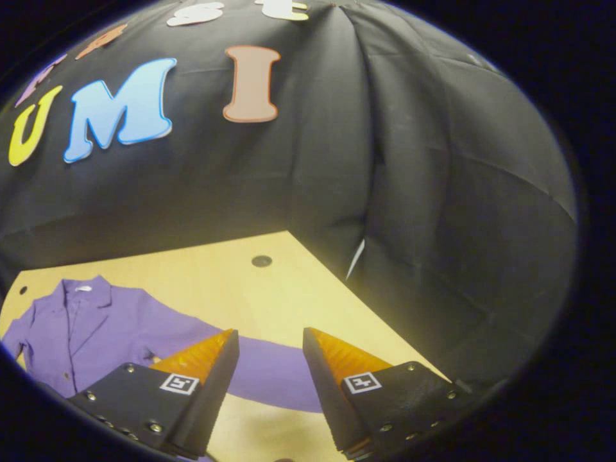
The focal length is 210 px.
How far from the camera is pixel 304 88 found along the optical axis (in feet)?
1.72

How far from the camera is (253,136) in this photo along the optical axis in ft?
1.77

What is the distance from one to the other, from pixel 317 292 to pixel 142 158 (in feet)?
2.01

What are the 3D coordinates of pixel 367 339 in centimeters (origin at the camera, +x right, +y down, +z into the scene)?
(12.3, 22.7, 32.8)

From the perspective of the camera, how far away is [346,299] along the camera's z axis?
1.419 ft

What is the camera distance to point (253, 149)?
1.837ft

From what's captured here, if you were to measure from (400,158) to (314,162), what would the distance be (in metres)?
0.27

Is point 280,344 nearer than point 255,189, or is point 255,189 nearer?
point 280,344

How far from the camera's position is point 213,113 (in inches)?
17.54

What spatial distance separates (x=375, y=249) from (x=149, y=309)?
67.6 centimetres

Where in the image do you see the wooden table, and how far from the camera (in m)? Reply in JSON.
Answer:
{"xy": [246, 289], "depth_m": 0.441}

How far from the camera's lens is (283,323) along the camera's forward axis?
35.7 cm

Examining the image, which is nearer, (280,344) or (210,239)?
(280,344)

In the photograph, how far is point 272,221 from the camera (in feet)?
2.34

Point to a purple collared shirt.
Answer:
[81,323]

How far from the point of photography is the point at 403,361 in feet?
0.89

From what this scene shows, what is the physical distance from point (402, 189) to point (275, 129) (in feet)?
1.41

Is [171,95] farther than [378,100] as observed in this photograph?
No

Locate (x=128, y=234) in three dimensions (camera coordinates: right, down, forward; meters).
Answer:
(-0.544, 0.008, 0.450)
